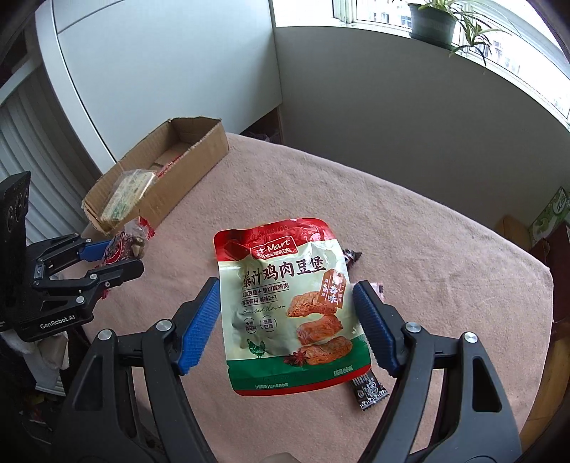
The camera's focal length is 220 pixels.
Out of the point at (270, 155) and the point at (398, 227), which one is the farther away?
Farther: the point at (270, 155)

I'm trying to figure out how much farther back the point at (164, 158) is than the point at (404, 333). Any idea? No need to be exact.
32 cm.

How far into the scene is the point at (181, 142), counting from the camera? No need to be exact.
Roughly 42 cm from the viewpoint.

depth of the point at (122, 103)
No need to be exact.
30 cm.

